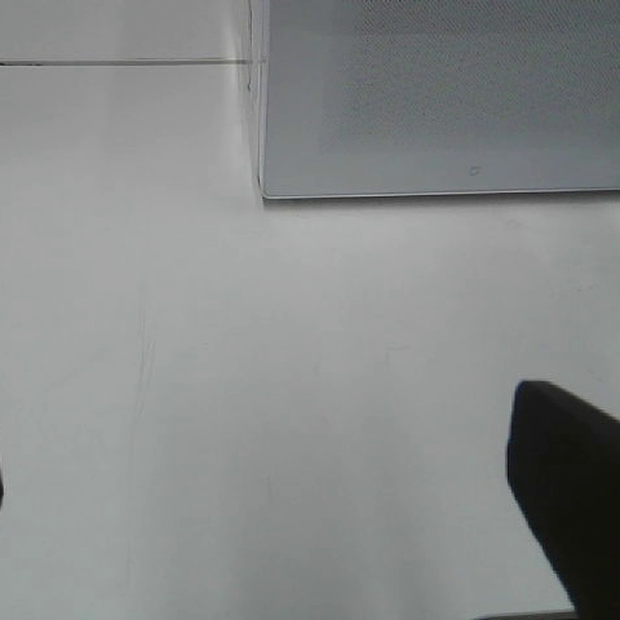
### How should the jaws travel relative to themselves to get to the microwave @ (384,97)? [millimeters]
right: 99 millimetres, up: 32 millimetres, forward: 383 millimetres

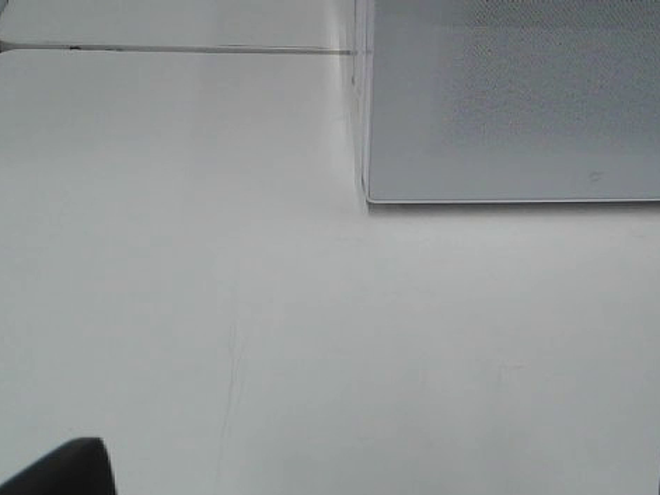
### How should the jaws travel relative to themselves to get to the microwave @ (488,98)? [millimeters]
right: 74 millimetres, up: 35 millimetres, forward: 415 millimetres

